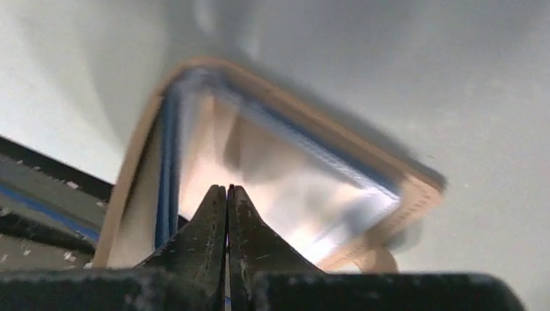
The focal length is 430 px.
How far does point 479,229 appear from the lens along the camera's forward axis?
13.6cm

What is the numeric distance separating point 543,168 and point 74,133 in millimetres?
186

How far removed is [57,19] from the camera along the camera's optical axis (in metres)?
0.142

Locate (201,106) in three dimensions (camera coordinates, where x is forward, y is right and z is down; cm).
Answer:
(14.2, -2.5, -1.6)

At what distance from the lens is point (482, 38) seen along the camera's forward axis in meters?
0.093

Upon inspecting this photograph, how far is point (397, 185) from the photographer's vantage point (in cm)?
13.2

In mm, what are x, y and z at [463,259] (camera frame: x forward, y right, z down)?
(149, 61, 34)

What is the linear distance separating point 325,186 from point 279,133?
24mm

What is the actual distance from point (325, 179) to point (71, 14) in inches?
3.97

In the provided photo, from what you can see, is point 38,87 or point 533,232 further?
point 38,87

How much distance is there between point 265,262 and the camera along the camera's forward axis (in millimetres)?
83

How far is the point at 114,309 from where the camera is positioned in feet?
0.103

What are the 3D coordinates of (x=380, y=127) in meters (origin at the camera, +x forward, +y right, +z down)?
(0.122, 0.029, -0.008)

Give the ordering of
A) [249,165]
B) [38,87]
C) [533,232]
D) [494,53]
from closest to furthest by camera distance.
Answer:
[494,53] → [533,232] → [249,165] → [38,87]

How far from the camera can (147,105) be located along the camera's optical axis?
0.154 m

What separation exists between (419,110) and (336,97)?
0.069ft

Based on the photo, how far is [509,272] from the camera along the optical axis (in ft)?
0.474

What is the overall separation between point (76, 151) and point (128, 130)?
55 mm

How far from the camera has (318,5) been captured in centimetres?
10.1

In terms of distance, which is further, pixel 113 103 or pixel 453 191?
pixel 113 103

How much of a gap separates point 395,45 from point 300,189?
6.4 cm

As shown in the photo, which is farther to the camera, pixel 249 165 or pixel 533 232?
pixel 249 165

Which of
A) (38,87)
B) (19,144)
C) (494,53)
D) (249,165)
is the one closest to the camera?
(494,53)
